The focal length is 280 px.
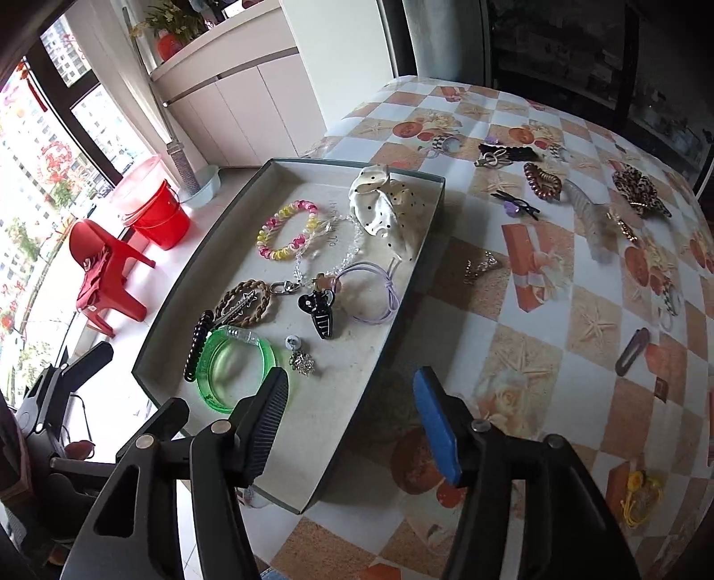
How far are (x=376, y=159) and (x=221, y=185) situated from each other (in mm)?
1486

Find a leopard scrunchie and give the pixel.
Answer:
[638, 190]

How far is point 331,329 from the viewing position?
0.690 ft

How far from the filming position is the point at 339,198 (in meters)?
0.275

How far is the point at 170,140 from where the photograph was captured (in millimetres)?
1098

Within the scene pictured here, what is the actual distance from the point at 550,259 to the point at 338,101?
0.712 meters

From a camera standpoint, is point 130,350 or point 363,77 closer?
point 363,77

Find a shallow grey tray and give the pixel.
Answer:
[429,210]

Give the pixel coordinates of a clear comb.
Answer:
(589, 219)

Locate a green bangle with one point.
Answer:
(237,370)

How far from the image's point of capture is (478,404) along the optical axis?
0.168m

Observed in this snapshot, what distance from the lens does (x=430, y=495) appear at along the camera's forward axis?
148mm

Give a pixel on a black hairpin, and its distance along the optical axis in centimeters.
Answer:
[516,203], 22.6 centimeters

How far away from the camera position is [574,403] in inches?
5.70

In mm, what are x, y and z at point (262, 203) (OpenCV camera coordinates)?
(-104, -120, 299)

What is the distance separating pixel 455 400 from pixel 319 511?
0.476 ft

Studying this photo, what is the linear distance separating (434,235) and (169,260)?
4.799 feet

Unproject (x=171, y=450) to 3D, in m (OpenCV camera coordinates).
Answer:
(-0.059, 0.048, 0.066)

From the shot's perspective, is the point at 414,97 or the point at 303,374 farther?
the point at 414,97

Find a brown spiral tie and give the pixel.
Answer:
[542, 181]

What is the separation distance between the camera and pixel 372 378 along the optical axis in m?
0.163

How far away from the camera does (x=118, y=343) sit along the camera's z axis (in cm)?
107.6

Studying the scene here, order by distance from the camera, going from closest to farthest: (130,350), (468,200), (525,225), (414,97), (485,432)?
(485,432)
(525,225)
(468,200)
(414,97)
(130,350)
